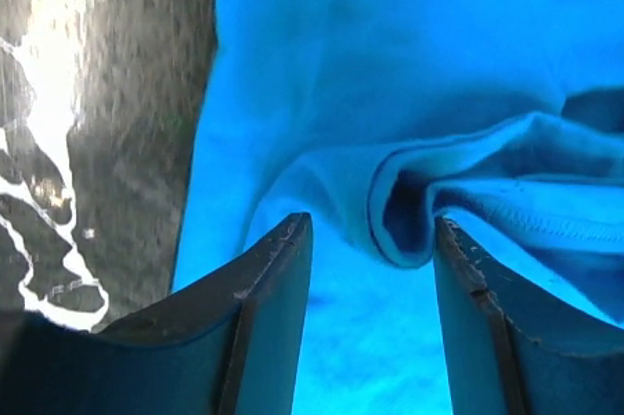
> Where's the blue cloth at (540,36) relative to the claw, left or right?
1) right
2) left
1) right
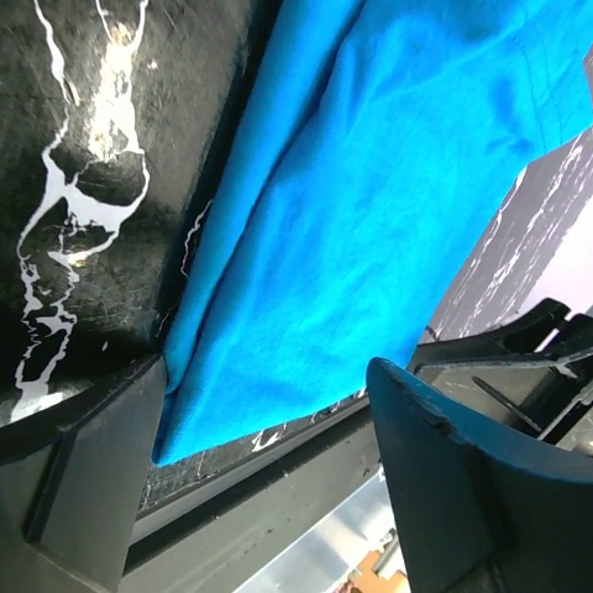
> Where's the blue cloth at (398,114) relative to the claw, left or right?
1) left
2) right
2) right
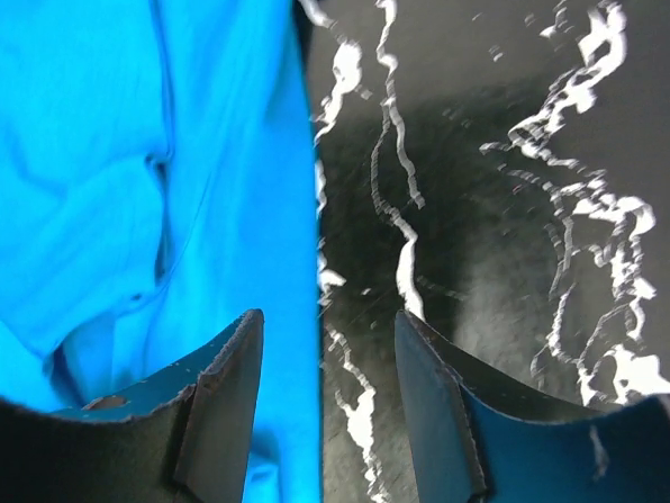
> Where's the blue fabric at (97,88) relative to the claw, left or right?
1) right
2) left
2) left
